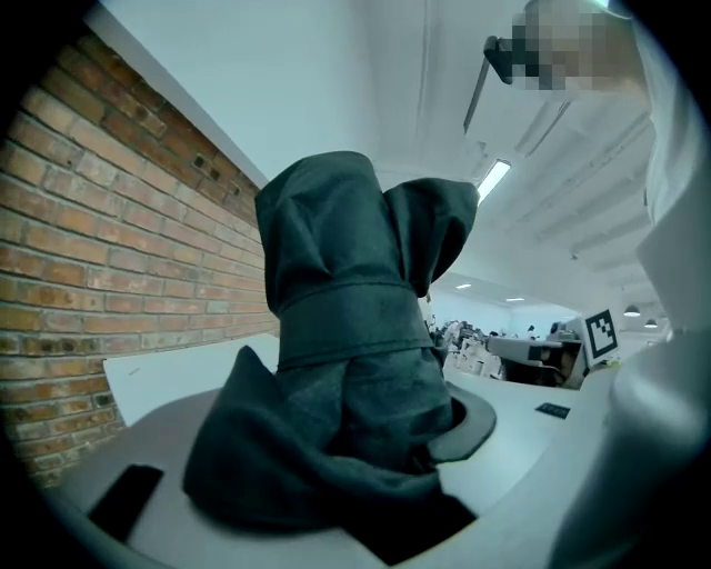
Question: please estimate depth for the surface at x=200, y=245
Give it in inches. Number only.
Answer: 17.2

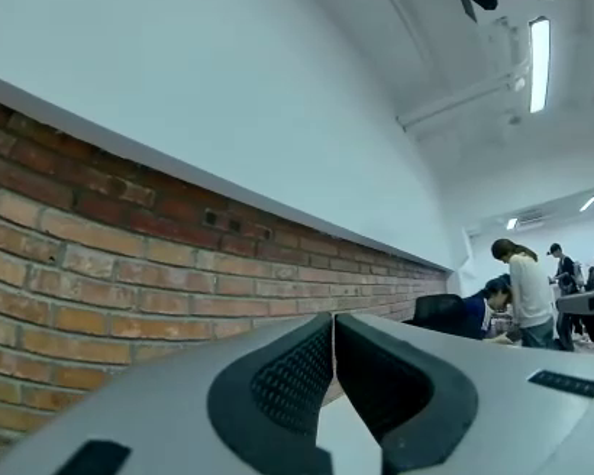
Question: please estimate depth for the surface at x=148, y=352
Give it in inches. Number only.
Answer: 16.4

